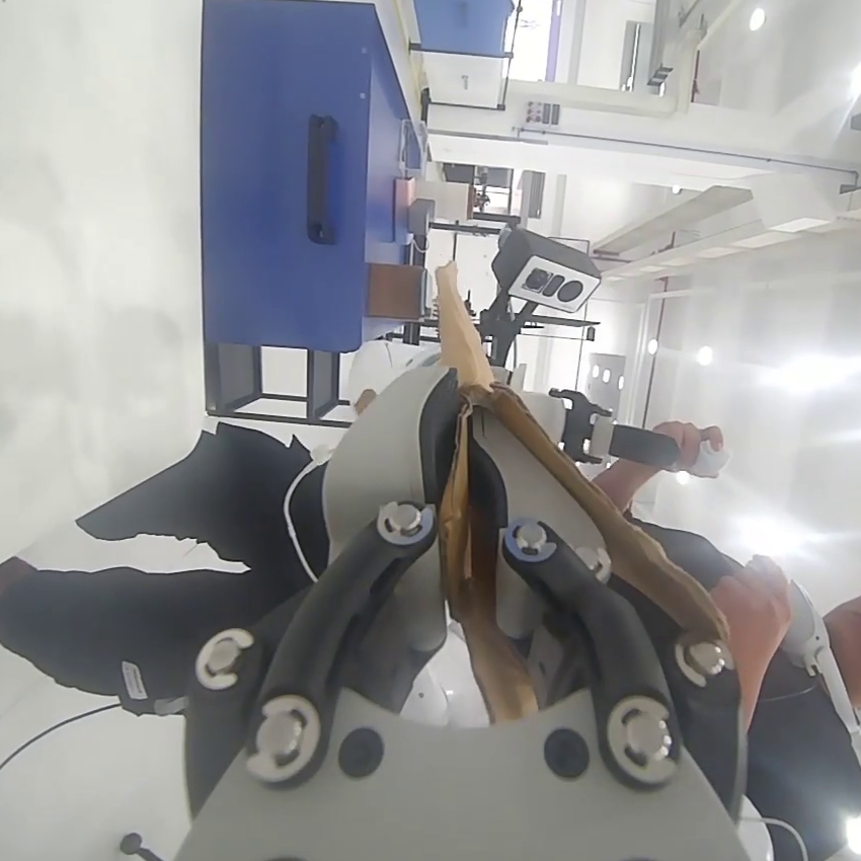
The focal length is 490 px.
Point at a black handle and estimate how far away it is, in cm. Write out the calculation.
Location: (320, 126)
Edges: (320, 243), (322, 115)
Apparent size = sqrt((322 - 320)**2 + (243 - 115)**2) = 128 px
Real size ~ 14.1 cm
Distance = focal length * real size / apparent size = 490 * 14.1 / 128 = 54.0 cm
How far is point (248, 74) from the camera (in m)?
0.531
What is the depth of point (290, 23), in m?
0.531
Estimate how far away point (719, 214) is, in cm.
648.9
